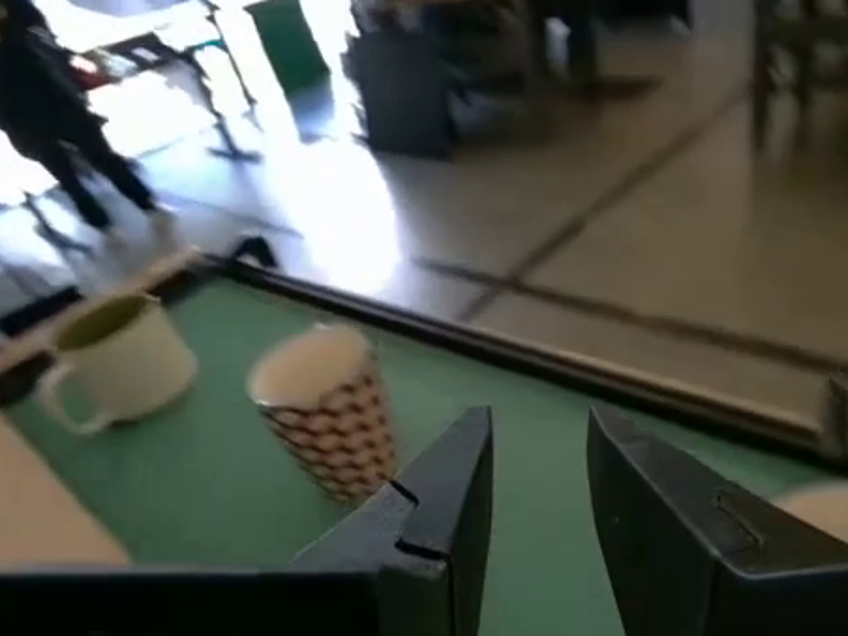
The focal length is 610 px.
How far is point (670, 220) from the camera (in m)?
2.33
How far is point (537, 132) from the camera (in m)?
3.22
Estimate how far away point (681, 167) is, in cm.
269.1
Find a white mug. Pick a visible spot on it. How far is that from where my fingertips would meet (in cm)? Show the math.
Where the fingertips would meet: at (556, 443), depth ≈ 10.9 cm
White mug: at (126, 357), depth ≈ 52.3 cm
Forward = object depth − fingertip depth = 52.3 − 10.9 = 41.4 cm
Right of the fingertips ≈ -33.1 cm
Down from the fingertips ≈ -0.3 cm
Total distance = √(forward² + right² + down²) = √(41.4² + (-33.1)² + (-0.3)²) = 53.0 cm
